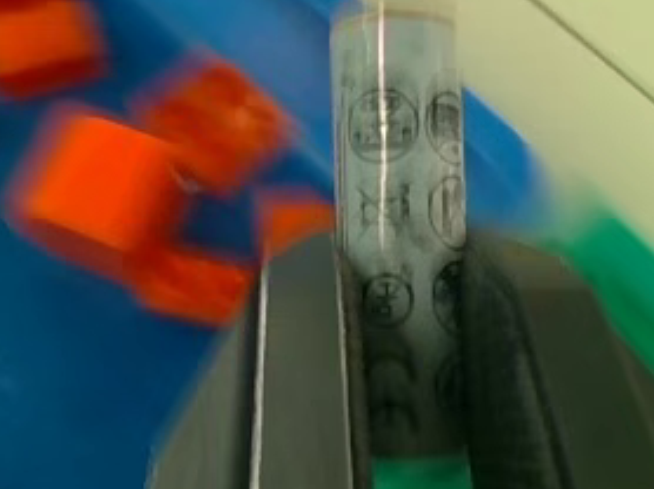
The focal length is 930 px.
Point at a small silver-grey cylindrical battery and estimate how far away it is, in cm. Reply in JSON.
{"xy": [396, 85], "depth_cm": 9.2}
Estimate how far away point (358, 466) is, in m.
0.064
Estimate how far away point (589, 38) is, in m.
0.301
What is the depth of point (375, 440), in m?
0.084
